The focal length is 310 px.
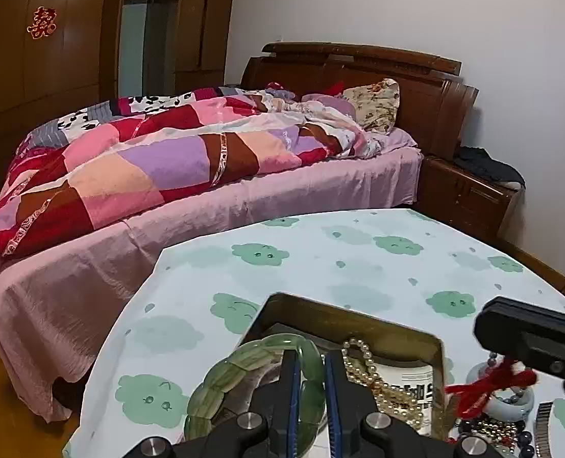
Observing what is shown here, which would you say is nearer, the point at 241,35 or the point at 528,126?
the point at 528,126

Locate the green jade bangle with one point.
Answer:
(235, 376)

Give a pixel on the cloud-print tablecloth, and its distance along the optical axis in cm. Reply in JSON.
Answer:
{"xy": [357, 253], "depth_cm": 38.7}

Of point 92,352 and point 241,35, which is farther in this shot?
point 241,35

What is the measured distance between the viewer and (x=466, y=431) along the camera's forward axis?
171 mm

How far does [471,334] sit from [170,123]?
3.663 feet

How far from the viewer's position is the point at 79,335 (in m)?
0.647

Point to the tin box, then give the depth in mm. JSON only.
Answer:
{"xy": [437, 366], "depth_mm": 205}

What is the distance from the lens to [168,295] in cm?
29.5

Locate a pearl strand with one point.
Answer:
[375, 381]

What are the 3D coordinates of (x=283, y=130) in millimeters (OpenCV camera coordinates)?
(-1, -398, 1216)

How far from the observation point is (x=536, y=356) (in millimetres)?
74

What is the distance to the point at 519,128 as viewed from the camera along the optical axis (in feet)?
4.481

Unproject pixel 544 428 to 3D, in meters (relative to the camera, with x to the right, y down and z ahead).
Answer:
(0.229, 0.165, 0.158)

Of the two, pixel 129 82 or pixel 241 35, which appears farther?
pixel 129 82

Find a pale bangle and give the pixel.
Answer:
[507, 409]

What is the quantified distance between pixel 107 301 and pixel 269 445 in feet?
2.508

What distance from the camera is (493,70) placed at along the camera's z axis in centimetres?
137.4

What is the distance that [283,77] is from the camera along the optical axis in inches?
92.93

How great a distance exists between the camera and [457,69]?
4.797 ft

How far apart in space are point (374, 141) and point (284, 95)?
3.028 feet

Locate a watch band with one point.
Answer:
(544, 429)

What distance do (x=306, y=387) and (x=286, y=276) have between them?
234 mm
